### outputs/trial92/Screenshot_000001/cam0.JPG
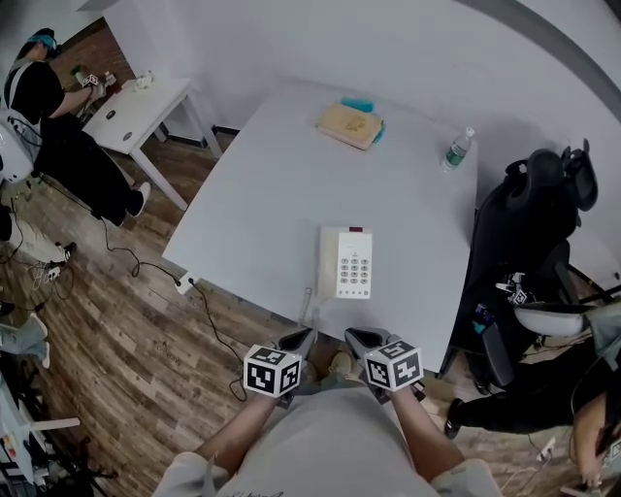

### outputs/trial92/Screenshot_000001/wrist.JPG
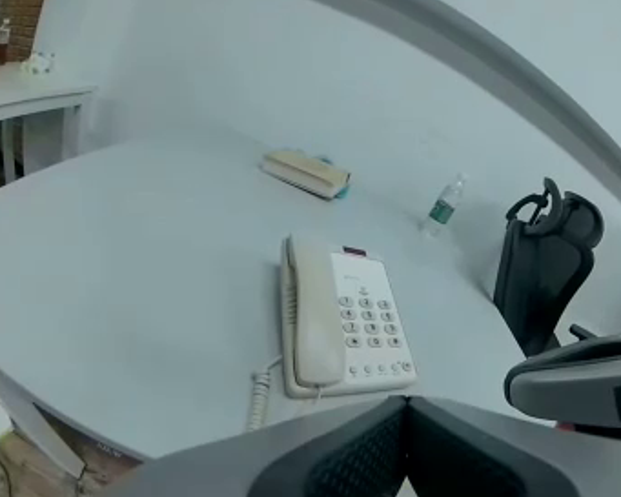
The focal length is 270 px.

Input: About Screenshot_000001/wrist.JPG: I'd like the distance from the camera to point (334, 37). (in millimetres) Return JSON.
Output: {"result_mm": 966}
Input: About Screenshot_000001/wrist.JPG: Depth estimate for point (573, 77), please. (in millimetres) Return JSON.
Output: {"result_mm": 664}
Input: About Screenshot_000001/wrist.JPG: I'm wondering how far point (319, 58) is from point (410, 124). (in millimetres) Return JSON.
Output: {"result_mm": 449}
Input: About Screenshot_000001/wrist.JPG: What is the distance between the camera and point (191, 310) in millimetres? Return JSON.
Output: {"result_mm": 329}
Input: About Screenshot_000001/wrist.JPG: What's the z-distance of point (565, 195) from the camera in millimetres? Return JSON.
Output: {"result_mm": 808}
